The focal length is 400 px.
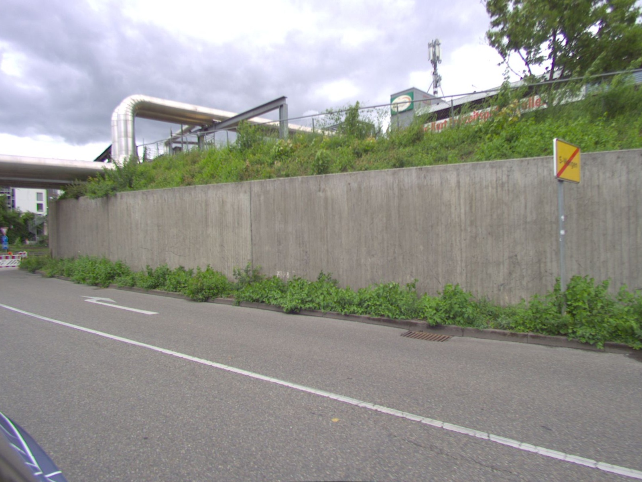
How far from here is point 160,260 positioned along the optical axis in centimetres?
1540

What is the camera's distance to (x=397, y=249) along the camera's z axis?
9.01 metres

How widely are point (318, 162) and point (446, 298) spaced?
6252 millimetres

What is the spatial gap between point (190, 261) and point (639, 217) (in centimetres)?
1243

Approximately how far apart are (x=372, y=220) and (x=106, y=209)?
14390 millimetres

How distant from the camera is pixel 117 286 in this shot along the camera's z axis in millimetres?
14276

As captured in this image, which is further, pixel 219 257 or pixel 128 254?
pixel 128 254

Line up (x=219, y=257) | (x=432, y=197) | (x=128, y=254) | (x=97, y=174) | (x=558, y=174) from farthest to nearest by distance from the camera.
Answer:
(x=97, y=174) > (x=128, y=254) > (x=219, y=257) > (x=432, y=197) > (x=558, y=174)

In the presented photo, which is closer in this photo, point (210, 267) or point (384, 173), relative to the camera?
point (384, 173)

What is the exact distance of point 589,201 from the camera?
6.73 metres

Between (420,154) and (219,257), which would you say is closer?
(420,154)

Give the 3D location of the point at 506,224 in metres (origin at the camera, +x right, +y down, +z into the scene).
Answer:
(3.59, -0.31, 7.57)

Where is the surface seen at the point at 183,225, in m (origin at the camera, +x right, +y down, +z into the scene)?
(-4.80, -0.54, 14.25)

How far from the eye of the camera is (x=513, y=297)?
7522 millimetres

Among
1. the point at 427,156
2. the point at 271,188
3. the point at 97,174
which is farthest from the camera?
the point at 97,174

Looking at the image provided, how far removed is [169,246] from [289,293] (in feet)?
22.7

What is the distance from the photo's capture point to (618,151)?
21.4ft

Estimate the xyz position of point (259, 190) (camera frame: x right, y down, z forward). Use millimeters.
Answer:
(-1773, -1430, 11757)

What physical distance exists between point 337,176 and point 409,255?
2.71 meters

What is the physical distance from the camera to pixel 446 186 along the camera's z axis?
27.3 feet

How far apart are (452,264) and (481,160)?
247cm

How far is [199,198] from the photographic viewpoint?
13589 millimetres

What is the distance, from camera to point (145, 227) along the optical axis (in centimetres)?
1604
